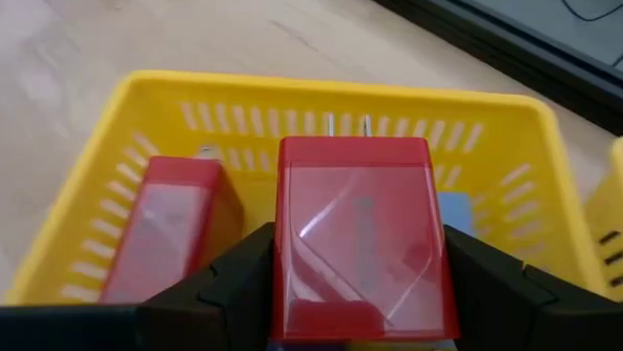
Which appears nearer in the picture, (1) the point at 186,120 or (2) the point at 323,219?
(2) the point at 323,219

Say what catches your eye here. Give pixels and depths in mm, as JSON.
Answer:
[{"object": "red block", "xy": [360, 233], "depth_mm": 83}]

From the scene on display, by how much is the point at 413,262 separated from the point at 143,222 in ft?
0.259

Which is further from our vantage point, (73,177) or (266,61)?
(266,61)

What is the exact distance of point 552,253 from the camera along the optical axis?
0.097 m

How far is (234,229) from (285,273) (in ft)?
0.194

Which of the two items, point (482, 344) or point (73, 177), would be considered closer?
point (482, 344)

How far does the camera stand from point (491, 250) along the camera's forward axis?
80 millimetres

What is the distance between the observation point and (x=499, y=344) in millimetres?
67

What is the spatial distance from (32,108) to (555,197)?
0.843 ft

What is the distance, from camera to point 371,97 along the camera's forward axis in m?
0.111

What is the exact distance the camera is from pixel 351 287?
7.7cm

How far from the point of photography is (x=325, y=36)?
219 mm

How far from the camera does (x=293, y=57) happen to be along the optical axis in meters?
0.211

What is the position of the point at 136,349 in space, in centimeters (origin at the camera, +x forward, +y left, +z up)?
(3.7, 1.9, -1.9)

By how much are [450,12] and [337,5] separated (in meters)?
0.075

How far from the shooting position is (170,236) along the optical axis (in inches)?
4.00

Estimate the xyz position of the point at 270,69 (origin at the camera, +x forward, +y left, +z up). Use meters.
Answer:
(0.206, 0.025, 0.064)
